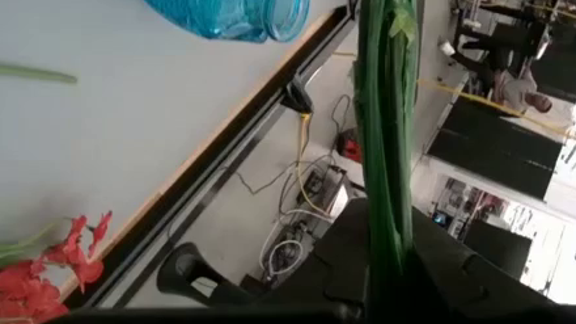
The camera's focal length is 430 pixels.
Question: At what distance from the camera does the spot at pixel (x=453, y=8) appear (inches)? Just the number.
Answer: 198.5

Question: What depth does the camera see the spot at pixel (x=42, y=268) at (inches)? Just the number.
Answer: 13.9

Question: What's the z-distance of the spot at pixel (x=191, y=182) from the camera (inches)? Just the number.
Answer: 19.2

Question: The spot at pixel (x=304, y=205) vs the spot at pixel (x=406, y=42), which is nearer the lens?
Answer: spot at pixel (x=406, y=42)

